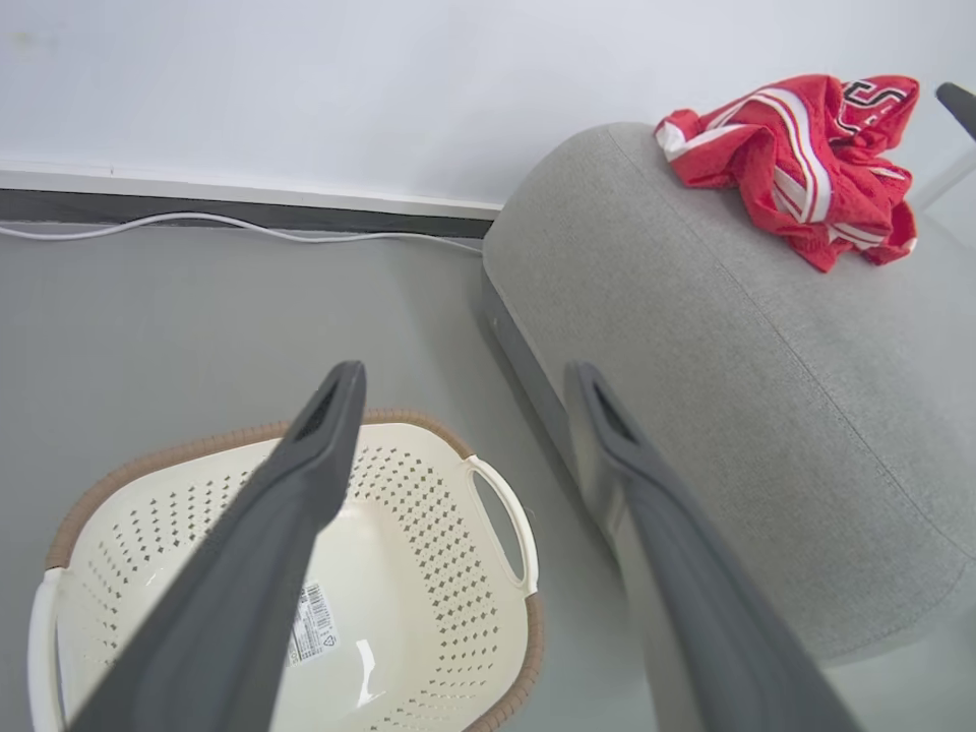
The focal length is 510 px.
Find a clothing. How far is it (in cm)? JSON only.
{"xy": [789, 143], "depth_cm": 37.9}
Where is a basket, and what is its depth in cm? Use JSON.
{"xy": [414, 654], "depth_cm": 39.9}
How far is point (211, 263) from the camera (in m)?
0.521
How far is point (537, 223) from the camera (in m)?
0.503
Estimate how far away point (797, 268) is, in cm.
39.8
